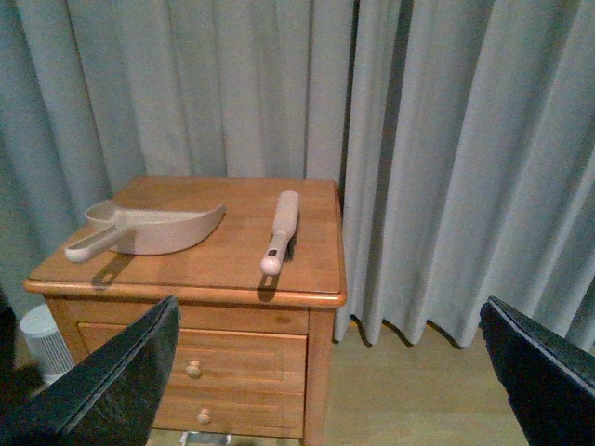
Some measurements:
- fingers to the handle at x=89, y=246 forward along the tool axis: 307 mm.
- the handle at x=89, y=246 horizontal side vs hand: Left.
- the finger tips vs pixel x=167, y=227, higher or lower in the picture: Lower.
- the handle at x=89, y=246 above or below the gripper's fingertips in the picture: Above.
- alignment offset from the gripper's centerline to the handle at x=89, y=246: Left by 268 mm and down by 181 mm.
